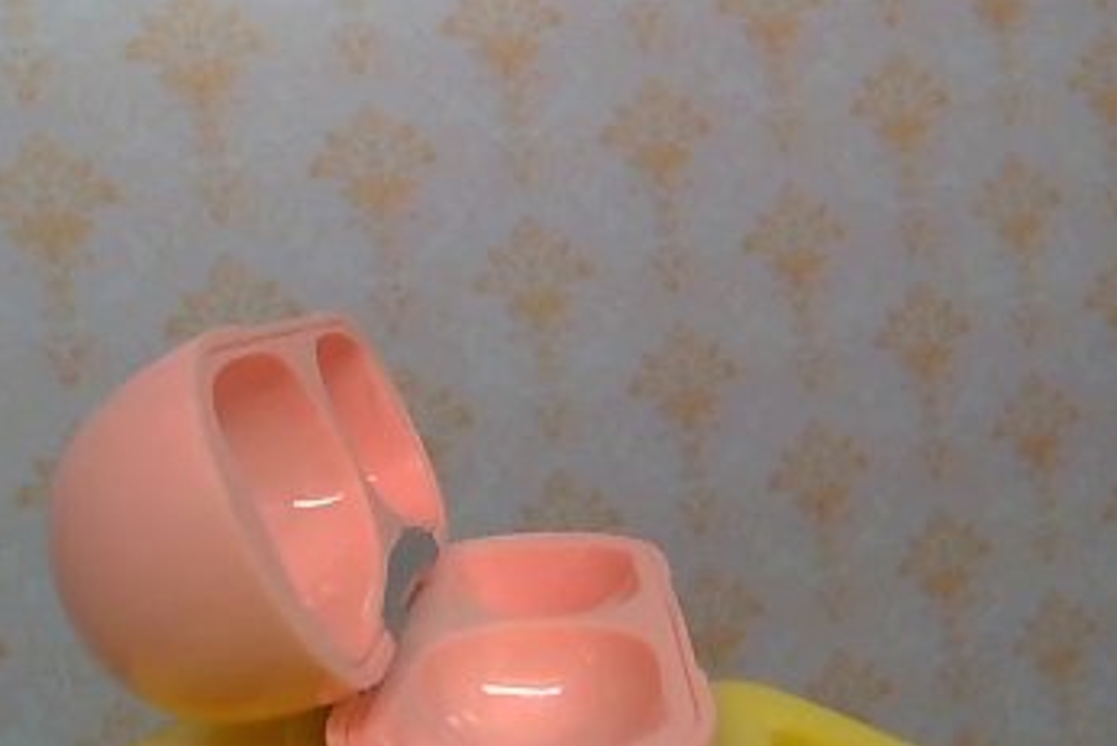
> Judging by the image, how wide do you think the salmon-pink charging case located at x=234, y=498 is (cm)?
2.3 centimetres
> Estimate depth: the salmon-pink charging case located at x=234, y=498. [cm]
7.1 centimetres
